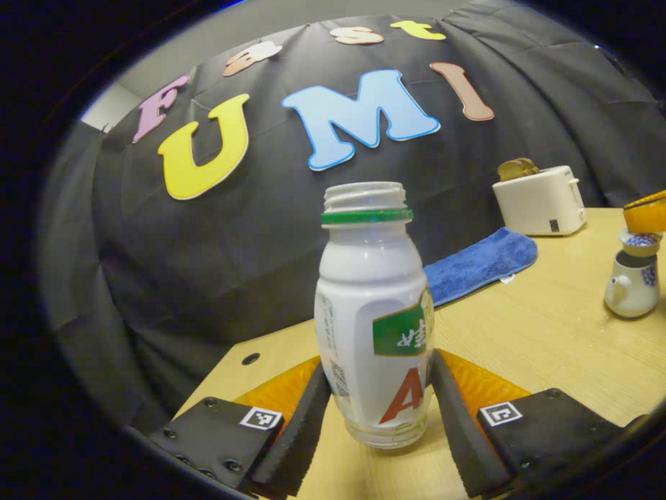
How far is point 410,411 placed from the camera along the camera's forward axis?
9.0 cm

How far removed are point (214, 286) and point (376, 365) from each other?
0.631 metres

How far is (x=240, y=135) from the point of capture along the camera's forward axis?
21.30 inches

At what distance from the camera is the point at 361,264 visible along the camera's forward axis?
0.085 meters

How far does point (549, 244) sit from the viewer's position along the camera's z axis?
34.3 centimetres

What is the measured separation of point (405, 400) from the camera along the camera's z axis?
87 mm

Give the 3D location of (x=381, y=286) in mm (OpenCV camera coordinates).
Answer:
(18, 15, 82)

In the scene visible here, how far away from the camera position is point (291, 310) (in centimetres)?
59.0

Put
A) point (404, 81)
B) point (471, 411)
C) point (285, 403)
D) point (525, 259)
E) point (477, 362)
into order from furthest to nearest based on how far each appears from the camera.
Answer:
point (404, 81) → point (525, 259) → point (477, 362) → point (285, 403) → point (471, 411)

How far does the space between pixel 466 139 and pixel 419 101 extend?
7.29 inches

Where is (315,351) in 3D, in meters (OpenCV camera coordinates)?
(-0.043, 0.224, 0.411)

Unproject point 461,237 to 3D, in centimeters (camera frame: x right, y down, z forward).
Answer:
(33.2, -4.0, 53.4)

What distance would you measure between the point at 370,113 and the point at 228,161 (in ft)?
1.335

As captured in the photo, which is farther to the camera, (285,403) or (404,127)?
(404,127)

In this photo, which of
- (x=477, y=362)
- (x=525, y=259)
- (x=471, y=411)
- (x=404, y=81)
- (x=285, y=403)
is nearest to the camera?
(x=471, y=411)

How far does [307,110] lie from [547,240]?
0.725 metres

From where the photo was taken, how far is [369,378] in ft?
0.280

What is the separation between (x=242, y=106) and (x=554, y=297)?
2.936ft

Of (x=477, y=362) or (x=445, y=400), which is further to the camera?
(x=477, y=362)

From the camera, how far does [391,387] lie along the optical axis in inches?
3.35

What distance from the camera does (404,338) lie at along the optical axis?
0.269ft

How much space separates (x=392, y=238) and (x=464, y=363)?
0.089 metres

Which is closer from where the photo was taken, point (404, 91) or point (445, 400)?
point (445, 400)
